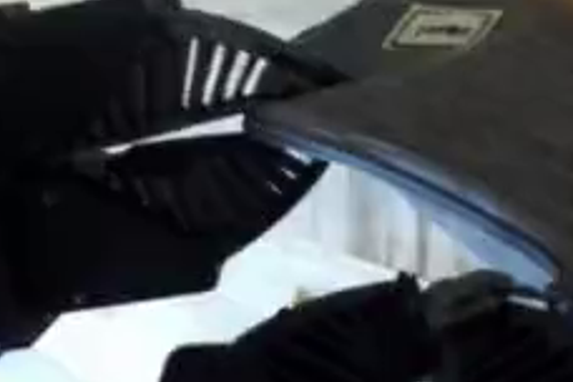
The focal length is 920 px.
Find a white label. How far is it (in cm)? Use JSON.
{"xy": [438, 26], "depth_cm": 29.3}
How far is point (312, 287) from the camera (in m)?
0.414
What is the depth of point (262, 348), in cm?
14.8
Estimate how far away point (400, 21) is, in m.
0.302
